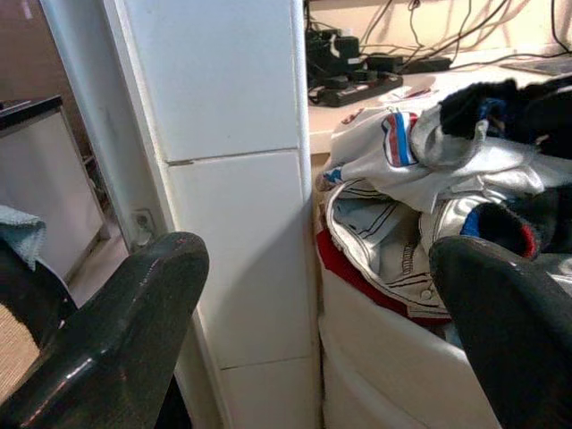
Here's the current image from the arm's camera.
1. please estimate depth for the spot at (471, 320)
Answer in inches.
Estimated at 3.3 in.
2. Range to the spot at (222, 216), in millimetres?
About 365 mm.
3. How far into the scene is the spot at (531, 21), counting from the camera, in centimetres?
It's about 100.0 cm away.
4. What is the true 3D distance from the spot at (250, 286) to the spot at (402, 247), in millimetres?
175 mm or so.
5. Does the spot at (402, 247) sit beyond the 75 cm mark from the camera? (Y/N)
N
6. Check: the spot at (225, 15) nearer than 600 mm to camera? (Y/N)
Y
